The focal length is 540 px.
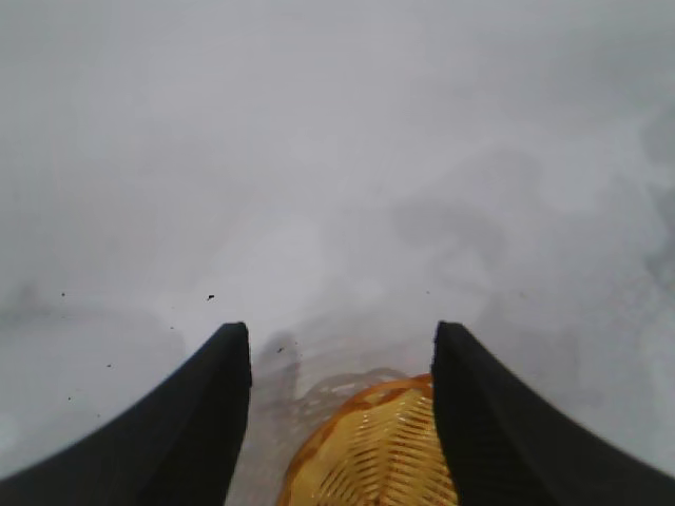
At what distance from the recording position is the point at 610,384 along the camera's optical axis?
0.286m

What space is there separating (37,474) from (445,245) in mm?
249

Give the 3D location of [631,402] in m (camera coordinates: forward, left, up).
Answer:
(0.286, -0.150, -0.085)

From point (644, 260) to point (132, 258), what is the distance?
27.9 cm

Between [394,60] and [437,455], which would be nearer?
[437,455]

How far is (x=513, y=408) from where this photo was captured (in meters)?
0.086

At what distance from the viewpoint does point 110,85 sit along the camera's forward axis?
10.31 inches

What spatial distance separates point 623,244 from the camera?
31.9cm

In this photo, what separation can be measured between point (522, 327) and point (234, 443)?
210 mm

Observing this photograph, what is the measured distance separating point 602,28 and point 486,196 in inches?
6.60

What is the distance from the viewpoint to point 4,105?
0.244 meters

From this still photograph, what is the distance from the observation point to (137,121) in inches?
10.30

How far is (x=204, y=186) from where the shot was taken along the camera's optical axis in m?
0.264

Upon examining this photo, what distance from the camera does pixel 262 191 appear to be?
0.273 metres

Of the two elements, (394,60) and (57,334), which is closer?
(57,334)

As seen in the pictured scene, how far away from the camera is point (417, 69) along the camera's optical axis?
32.2 cm

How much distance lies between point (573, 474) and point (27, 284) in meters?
0.227

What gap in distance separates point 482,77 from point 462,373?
27.0cm

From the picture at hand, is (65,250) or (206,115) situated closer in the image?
(65,250)

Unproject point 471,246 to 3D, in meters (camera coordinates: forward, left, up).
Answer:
(0.299, -0.070, -0.004)

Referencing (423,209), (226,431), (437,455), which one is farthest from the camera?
(423,209)

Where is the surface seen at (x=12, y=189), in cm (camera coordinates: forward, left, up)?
(23.7, 14.4, 2.2)

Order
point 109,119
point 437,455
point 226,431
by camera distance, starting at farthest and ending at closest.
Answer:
point 109,119 → point 437,455 → point 226,431
